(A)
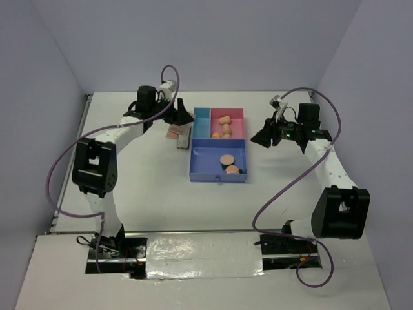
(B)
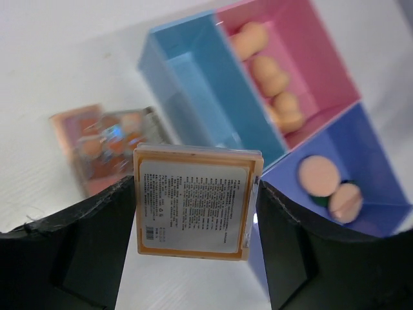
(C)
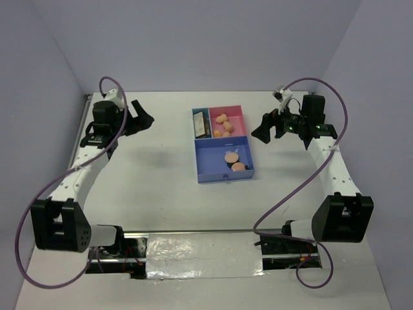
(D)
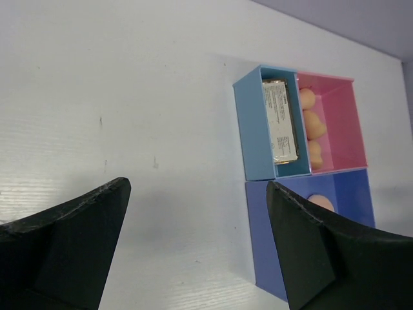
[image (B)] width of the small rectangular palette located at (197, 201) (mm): 66
